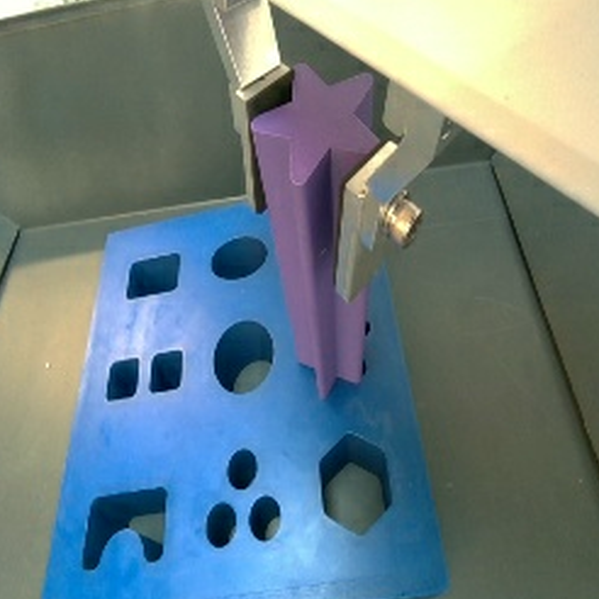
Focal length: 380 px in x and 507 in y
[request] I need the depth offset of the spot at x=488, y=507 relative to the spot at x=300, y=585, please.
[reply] 50 millimeters
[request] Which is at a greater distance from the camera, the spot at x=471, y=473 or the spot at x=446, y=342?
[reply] the spot at x=446, y=342
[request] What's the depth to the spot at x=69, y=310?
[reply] 363 millimeters
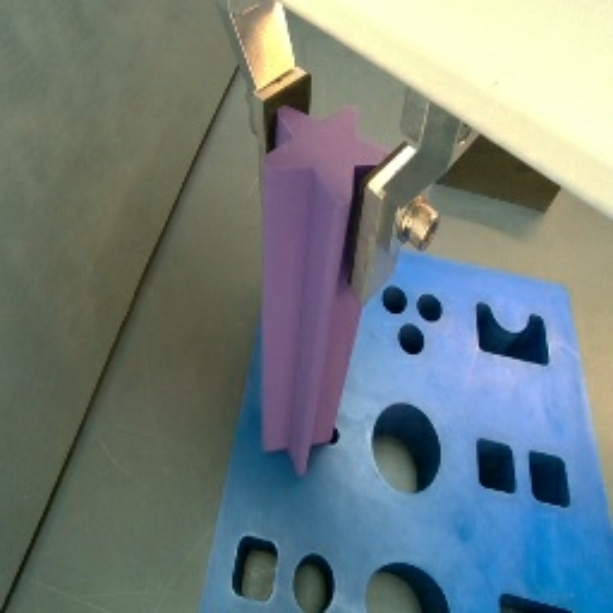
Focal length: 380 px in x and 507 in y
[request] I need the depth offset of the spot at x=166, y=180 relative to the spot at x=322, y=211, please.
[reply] 242 millimeters
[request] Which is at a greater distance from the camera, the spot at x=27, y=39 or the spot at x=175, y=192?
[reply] the spot at x=175, y=192
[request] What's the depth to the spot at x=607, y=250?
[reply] 369 millimeters
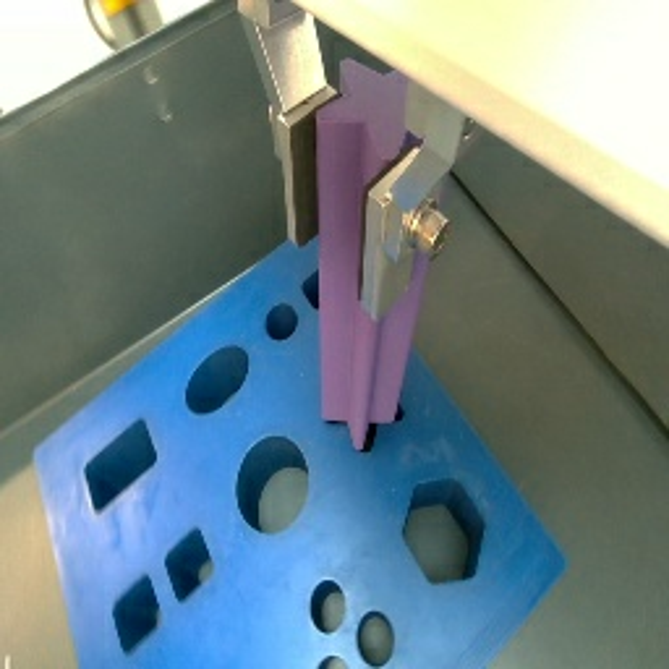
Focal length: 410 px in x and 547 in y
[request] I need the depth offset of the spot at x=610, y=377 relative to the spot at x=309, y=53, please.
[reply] 159 millimeters
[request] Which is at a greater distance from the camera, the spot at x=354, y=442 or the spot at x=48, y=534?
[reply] the spot at x=48, y=534
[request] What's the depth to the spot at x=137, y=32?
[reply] 291 millimeters
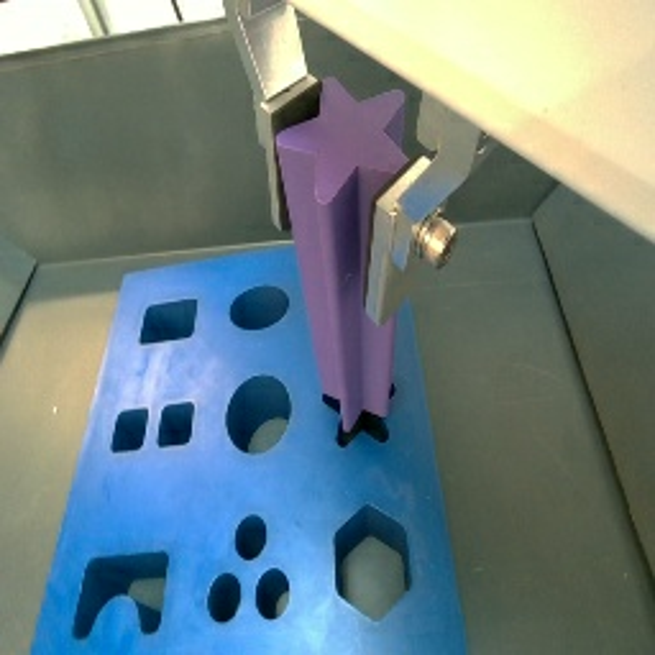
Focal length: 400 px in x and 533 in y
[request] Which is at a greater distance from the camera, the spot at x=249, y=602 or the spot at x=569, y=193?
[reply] the spot at x=569, y=193
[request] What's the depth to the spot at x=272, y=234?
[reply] 394 millimeters
